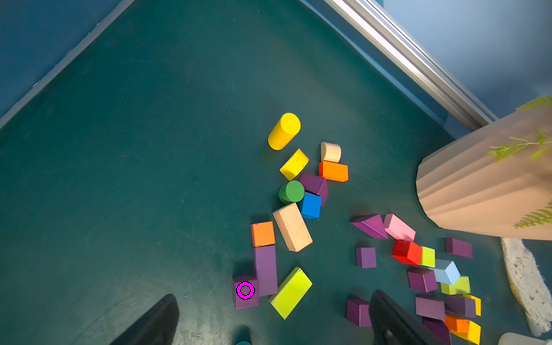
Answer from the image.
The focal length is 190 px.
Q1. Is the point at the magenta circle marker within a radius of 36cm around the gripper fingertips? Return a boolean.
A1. True

